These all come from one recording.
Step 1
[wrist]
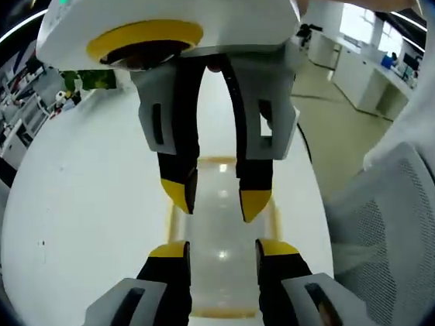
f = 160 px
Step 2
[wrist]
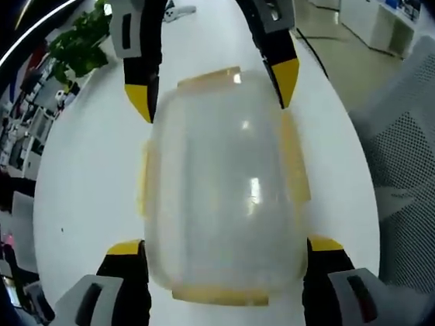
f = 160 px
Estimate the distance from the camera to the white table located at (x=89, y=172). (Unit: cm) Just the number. 26.4
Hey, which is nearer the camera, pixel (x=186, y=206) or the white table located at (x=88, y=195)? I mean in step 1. pixel (x=186, y=206)
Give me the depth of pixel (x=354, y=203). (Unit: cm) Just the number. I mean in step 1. 18.3
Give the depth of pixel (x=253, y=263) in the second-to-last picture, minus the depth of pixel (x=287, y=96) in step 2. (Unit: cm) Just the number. 6.9
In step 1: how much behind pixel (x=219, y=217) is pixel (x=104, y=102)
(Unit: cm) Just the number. 23.7
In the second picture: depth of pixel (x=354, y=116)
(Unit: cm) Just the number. 15.7
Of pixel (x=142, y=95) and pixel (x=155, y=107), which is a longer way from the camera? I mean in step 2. pixel (x=155, y=107)
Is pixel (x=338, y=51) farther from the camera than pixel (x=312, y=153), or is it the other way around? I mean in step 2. pixel (x=338, y=51)
